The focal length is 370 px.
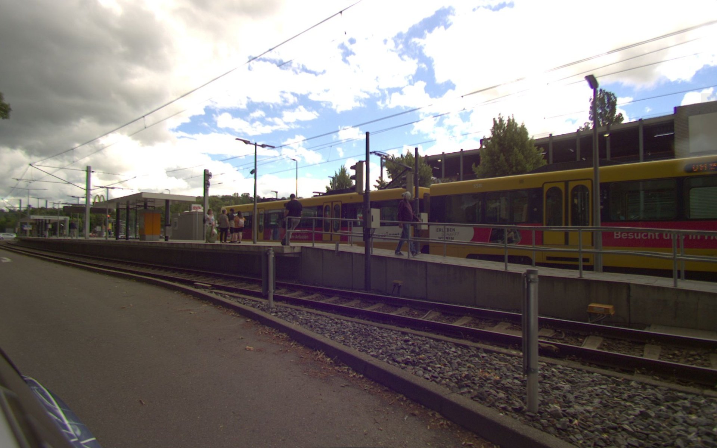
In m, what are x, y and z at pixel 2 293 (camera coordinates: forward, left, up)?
(9.27, 8.72, -1.72)

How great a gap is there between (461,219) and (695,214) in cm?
795

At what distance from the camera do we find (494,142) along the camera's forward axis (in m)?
31.0

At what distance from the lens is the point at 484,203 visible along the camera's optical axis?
1384cm

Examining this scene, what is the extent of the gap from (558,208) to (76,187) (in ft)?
128

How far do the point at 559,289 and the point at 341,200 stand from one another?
13.3 meters

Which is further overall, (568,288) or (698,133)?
(698,133)

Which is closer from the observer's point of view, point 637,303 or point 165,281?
point 637,303

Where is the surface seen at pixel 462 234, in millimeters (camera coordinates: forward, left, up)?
(14247, -4196, -430)

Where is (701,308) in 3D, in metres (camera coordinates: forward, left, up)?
(5.64, -5.27, -1.27)

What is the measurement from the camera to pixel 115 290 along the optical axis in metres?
9.57

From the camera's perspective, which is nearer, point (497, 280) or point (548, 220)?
point (497, 280)

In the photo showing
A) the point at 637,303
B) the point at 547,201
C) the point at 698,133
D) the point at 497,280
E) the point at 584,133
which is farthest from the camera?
the point at 584,133

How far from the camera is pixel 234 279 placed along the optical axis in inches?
467

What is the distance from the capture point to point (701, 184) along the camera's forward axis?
11.5 meters

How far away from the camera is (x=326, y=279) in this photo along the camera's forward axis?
1105 cm

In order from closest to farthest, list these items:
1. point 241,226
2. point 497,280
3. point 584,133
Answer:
point 497,280 → point 241,226 → point 584,133

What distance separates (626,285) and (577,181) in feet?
21.5

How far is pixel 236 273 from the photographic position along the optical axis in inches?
564

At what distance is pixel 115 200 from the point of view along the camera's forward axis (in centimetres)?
2401

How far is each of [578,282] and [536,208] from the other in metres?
6.43

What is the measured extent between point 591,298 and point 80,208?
40.6m

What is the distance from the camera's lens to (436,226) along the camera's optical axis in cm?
877
